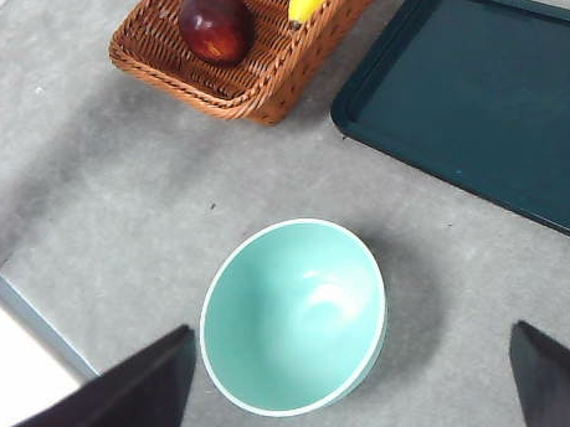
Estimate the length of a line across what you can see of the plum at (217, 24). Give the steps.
Real size ≈ 6.2 cm
Opposite edges: (191, 51), (241, 1)
Size in pixels = √((241 - 191)² + (51 - 1)²) = 71 px
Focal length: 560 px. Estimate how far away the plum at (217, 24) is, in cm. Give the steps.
Depth = focal length · real size / size in pixels = 560 · 6.2 / 71 = 48.9 cm
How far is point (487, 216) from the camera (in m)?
0.38
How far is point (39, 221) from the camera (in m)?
0.52
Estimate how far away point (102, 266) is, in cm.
46.9
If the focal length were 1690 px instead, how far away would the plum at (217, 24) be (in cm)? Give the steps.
Depth = focal length · real size / size in pixels = 1690 · 6.2 / 71 = 147.6 cm
